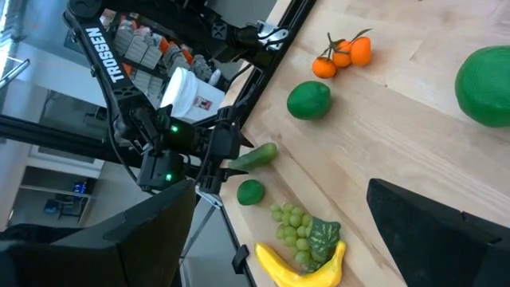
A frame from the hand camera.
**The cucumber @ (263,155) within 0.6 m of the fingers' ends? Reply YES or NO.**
YES

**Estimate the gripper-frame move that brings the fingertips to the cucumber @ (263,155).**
0.004 m right / 0.152 m down / 0.400 m forward

